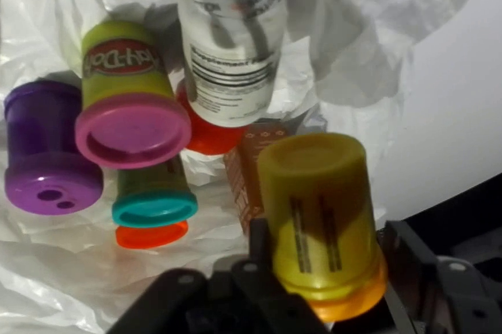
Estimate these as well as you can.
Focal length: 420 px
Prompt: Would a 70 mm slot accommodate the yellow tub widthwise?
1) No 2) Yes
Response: 2

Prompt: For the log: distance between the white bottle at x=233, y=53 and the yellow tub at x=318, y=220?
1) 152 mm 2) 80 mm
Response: 2

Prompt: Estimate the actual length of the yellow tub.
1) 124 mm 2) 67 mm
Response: 2

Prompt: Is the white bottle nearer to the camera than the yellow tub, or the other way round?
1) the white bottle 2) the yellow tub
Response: 2

